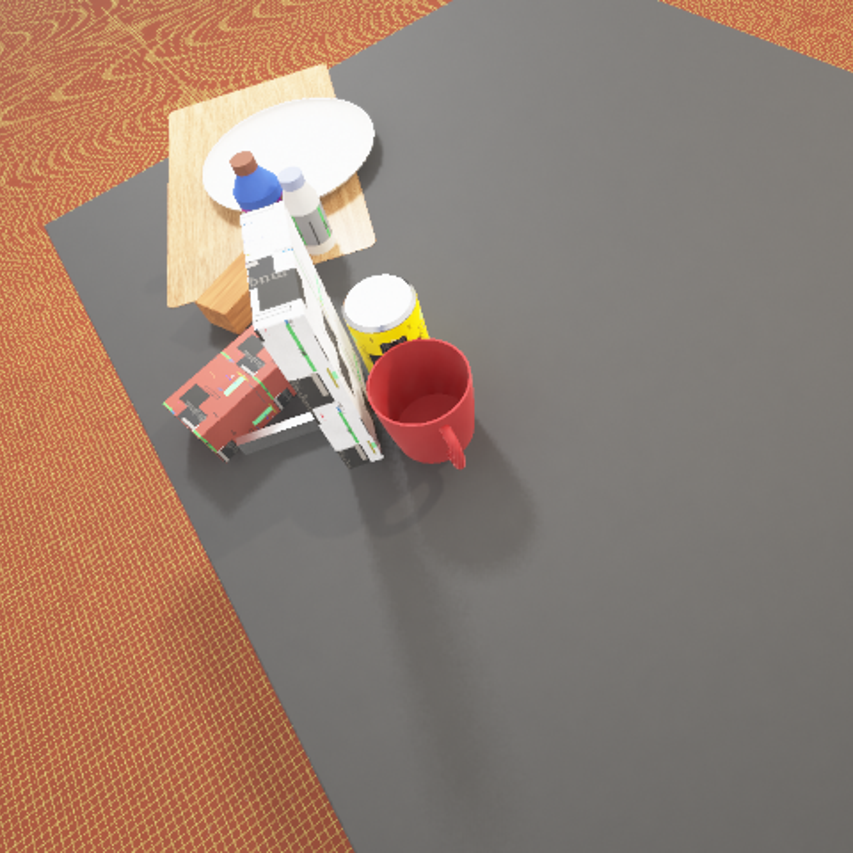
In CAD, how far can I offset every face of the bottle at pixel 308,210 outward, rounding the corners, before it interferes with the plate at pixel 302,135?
42 millimetres
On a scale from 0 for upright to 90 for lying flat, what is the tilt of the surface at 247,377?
89 degrees
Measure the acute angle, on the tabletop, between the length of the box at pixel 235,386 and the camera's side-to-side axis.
48 degrees
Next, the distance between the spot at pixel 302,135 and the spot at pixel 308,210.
278 millimetres
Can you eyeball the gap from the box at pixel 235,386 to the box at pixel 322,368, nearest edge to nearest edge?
16 millimetres
